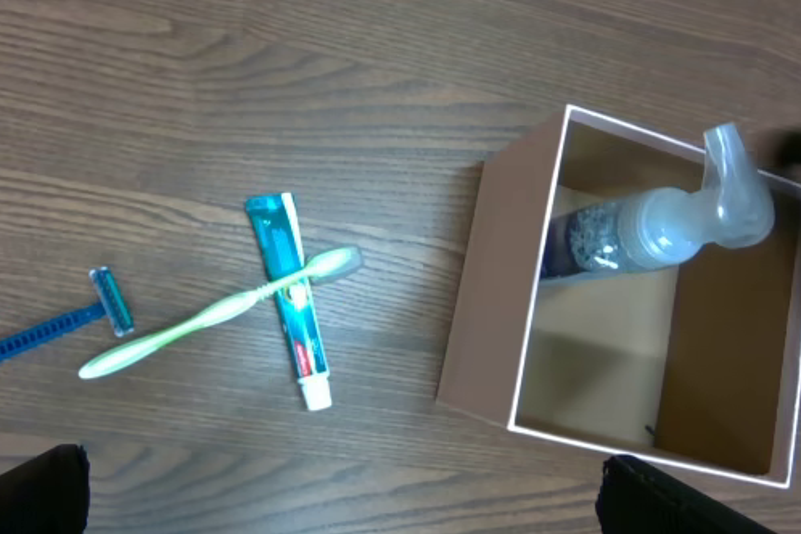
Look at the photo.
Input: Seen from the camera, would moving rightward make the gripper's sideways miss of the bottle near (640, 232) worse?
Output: no
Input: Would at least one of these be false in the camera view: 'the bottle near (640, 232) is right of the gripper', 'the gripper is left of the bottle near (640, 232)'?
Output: no
